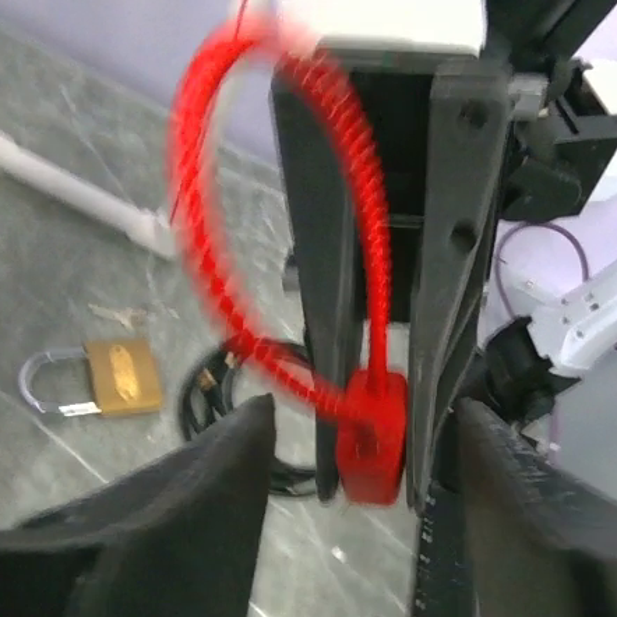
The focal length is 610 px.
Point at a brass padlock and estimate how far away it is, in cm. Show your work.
Position in the image: (124, 373)
Edges: (87, 344), (93, 414)
Apparent size = sqrt((93 - 87)^2 + (414 - 344)^2) = 70 px
Real size ≈ 5.6 cm
Depth = focal length * real size / apparent size = 610 * 5.6 / 70 = 48.8 cm
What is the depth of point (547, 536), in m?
0.069
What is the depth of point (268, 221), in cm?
69.2
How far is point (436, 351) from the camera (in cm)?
17.6
